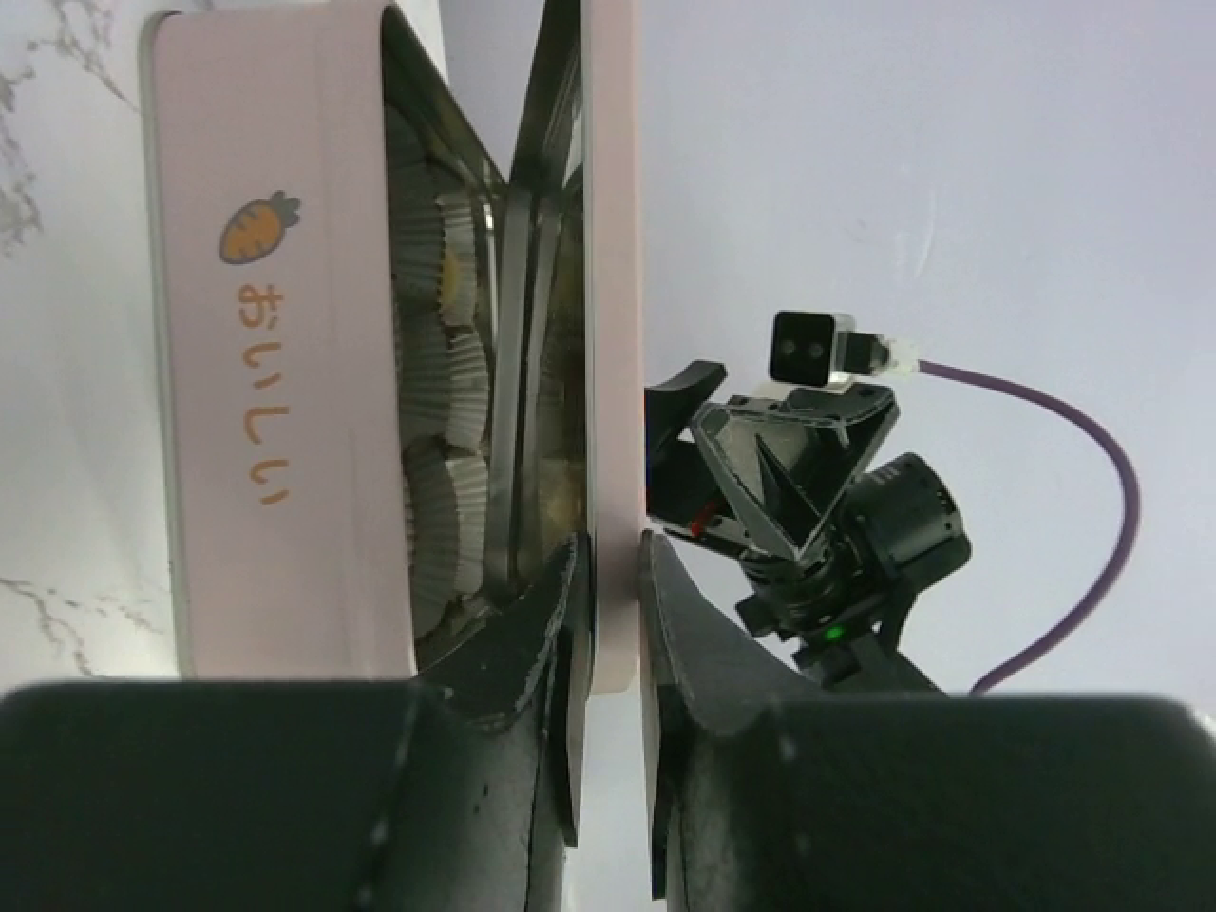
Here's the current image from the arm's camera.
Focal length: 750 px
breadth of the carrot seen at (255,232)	13 mm
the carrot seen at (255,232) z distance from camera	175 mm
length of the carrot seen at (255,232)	21 mm
